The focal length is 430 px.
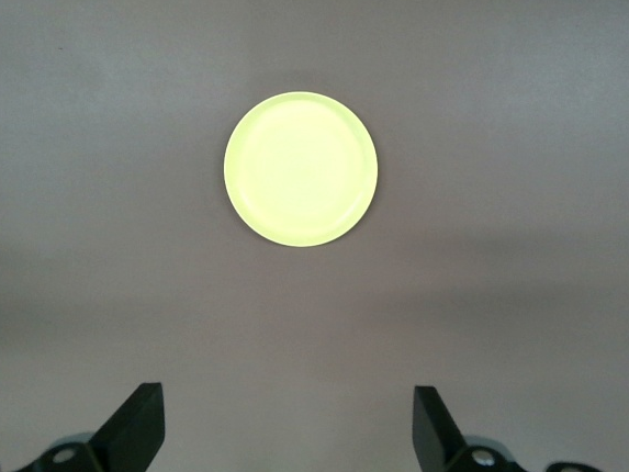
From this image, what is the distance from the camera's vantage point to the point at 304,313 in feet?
1.877

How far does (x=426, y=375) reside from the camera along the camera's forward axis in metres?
0.589

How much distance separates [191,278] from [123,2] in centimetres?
34.0

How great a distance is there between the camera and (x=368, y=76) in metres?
0.511

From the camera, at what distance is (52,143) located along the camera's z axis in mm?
529

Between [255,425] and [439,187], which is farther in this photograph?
[255,425]

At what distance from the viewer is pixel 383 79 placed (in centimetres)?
51.2

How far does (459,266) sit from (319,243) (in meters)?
0.187

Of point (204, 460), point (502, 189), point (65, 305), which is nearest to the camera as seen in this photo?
point (502, 189)

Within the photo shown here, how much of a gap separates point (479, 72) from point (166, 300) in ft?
1.612

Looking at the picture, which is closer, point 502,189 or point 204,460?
point 502,189

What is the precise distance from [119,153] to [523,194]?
0.513 meters

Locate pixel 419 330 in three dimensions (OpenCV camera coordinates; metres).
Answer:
(0.144, 0.130, 0.576)

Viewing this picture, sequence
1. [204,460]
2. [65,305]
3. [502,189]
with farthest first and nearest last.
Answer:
[204,460], [65,305], [502,189]

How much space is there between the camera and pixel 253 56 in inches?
19.99

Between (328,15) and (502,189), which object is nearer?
(328,15)

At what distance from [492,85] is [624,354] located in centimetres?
41.7

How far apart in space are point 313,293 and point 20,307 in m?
0.397

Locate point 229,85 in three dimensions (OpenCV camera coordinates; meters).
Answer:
(-0.102, -0.182, 0.515)

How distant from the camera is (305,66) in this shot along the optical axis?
50.9cm

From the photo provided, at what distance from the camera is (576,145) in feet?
1.723

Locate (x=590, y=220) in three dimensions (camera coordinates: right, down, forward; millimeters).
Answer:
(359, -21, 544)

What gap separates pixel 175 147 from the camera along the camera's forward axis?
530 millimetres
